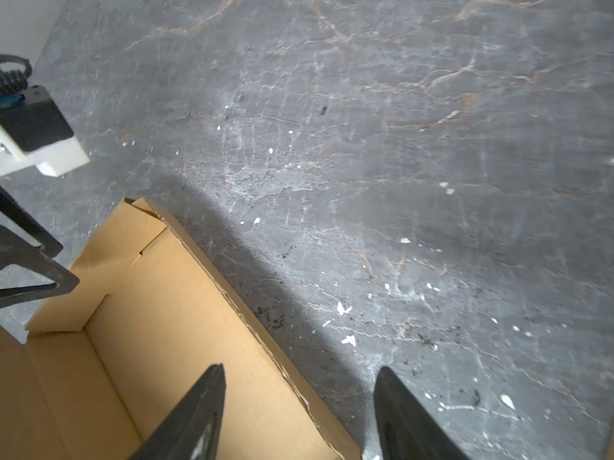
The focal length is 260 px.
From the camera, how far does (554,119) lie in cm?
20.6

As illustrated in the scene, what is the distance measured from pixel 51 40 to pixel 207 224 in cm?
44.1

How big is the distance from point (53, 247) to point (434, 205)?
0.346 m

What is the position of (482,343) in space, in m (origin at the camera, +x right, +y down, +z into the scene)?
(0.128, 0.078, 0.193)

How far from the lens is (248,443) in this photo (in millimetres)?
220

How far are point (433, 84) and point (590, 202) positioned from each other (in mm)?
144

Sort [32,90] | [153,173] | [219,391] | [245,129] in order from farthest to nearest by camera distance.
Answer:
[153,173] → [245,129] → [32,90] → [219,391]

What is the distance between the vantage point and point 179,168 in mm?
292

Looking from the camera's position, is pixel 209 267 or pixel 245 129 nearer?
pixel 209 267

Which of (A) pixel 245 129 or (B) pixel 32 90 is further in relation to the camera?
(A) pixel 245 129

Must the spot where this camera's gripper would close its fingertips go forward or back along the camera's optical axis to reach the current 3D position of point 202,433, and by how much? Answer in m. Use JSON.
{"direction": "back", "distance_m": 0.021}

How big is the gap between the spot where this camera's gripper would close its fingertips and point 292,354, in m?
0.141

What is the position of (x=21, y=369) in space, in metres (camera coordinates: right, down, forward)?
(-0.248, 0.114, 0.216)

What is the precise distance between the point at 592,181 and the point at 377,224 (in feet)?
0.495

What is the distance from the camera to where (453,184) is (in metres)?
0.216

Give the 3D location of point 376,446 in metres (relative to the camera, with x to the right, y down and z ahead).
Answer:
(0.053, 0.154, 0.198)

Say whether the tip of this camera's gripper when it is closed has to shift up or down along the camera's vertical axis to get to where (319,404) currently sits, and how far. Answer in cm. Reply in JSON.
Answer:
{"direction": "down", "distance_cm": 7.8}

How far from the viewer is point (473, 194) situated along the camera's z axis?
0.211m

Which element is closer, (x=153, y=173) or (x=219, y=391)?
(x=219, y=391)

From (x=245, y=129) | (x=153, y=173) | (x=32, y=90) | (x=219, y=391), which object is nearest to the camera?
(x=219, y=391)

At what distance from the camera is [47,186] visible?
347 millimetres

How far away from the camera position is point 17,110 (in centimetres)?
15.8

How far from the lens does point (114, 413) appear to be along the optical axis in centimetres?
24.3

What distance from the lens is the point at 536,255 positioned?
0.194m

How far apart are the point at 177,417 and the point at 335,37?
12.35 inches

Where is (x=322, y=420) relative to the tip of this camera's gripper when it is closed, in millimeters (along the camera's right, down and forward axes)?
(15, 75, 88)

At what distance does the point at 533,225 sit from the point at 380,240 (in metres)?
0.110
